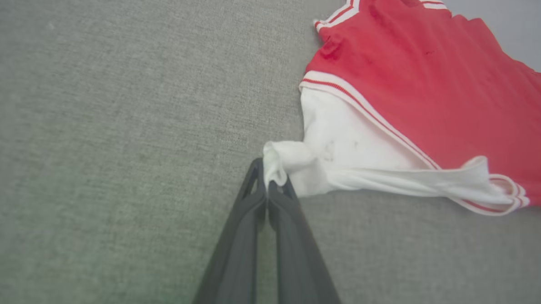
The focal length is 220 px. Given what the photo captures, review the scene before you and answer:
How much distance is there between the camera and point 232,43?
16.3 centimetres

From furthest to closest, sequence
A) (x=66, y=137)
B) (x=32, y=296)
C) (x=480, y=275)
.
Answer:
(x=480, y=275)
(x=66, y=137)
(x=32, y=296)

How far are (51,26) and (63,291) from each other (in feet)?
0.518

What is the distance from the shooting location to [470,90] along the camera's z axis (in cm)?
21.4

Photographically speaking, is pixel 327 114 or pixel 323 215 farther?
pixel 327 114

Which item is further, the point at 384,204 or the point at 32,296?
the point at 384,204

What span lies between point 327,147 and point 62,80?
0.158m

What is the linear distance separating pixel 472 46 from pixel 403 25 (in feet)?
0.366

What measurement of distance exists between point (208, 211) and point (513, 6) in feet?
2.458

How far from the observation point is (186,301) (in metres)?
0.094

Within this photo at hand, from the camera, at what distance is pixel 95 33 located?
14.1cm

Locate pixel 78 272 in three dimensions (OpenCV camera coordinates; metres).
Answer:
(-0.078, 0.049, 0.089)

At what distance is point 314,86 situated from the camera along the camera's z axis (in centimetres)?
15.8

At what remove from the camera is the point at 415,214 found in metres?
0.140

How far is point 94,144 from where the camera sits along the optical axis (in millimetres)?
111

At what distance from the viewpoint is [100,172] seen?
4.18 inches

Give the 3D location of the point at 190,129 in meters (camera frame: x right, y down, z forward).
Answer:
(-0.044, -0.013, 0.125)

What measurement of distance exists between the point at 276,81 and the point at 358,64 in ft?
0.252

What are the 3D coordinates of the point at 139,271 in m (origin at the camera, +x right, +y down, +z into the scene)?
(-0.055, 0.050, 0.094)

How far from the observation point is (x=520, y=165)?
0.594ft

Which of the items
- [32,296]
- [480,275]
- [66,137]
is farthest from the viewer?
[480,275]

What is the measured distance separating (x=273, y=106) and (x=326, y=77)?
5.1 cm

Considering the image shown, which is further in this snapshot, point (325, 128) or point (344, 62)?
point (344, 62)
